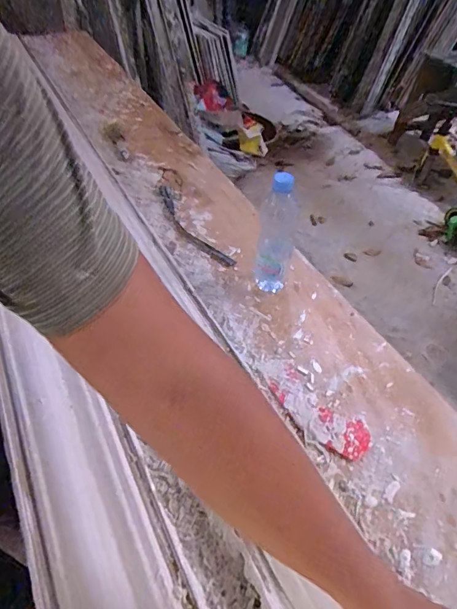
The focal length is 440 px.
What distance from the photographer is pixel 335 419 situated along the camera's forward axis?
65.7 centimetres

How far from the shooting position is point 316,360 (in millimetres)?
734

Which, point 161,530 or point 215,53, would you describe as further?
point 215,53

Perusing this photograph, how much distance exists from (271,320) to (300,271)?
0.503 ft

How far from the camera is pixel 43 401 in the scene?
2.039 feet

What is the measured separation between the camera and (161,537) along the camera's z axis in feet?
1.643

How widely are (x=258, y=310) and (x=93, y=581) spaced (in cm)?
48.4

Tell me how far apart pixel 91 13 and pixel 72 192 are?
1999mm

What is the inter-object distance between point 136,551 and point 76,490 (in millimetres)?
110

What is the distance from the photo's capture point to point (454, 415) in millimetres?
671

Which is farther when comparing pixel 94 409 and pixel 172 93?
pixel 172 93

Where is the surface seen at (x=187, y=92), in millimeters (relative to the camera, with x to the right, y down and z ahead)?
(-198, -1015, 2082)

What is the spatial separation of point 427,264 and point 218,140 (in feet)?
4.330

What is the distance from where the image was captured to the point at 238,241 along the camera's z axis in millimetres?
973

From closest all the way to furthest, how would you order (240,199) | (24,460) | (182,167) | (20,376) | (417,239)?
(24,460) → (20,376) → (240,199) → (182,167) → (417,239)

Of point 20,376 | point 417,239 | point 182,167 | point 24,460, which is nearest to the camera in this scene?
point 24,460

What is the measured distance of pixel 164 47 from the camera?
75.89 inches

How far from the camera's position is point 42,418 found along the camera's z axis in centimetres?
60.6

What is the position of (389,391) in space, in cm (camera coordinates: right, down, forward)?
(25.6, 13.9, 69.1)

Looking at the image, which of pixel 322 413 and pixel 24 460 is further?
pixel 322 413

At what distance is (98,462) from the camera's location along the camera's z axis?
56.3 centimetres

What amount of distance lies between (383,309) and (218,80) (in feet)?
5.184

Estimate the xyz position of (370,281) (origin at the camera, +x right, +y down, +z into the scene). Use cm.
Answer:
(70.6, -11.5, 217.0)
